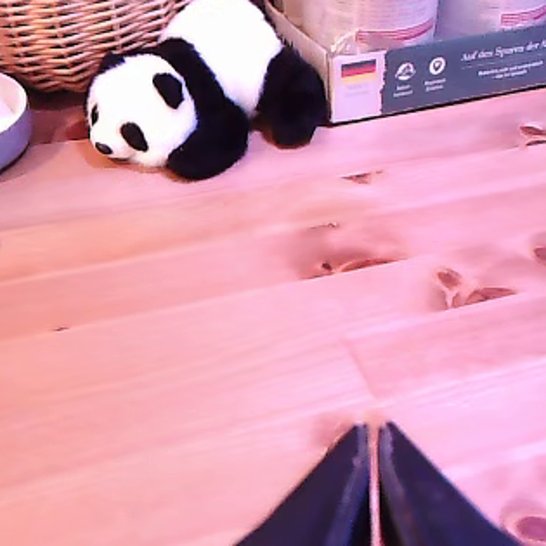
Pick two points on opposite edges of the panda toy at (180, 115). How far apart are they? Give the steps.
True size ≈ 14.0 cm
Endpoints: (116, 158), (286, 47)
Size in the image = √((286 − 116)² + (158 − 47)²) = 203 px
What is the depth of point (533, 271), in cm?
45.1
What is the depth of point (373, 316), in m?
0.416
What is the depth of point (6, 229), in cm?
45.8
